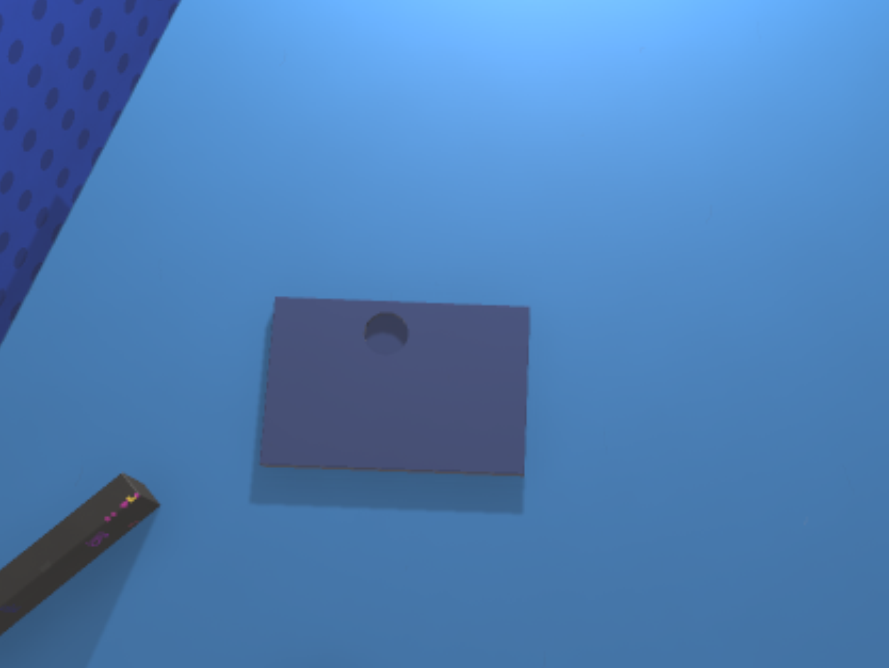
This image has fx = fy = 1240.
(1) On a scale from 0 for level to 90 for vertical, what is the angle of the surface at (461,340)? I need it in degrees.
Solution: about 0 degrees
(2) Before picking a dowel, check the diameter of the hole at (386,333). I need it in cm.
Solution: about 3 centimetres
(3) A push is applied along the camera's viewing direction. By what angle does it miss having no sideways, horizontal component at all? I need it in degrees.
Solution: about 16 degrees
